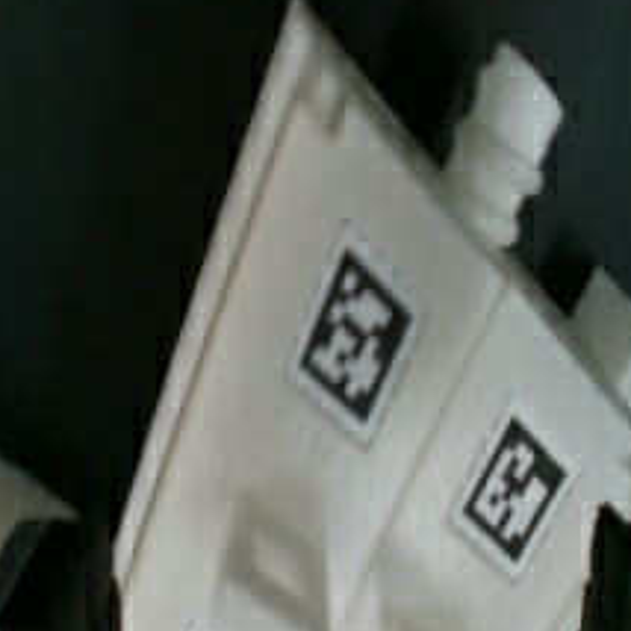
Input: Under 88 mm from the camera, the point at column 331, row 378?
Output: nope
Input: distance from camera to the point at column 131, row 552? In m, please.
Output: Close to 0.124 m.
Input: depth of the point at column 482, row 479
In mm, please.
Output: Somewhere near 122 mm.
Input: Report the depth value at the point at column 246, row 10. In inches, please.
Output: Looks like 5.8 in.
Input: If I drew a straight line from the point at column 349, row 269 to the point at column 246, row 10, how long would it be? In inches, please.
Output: ~2.7 in
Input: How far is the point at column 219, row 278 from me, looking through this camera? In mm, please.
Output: 106 mm, roughly.
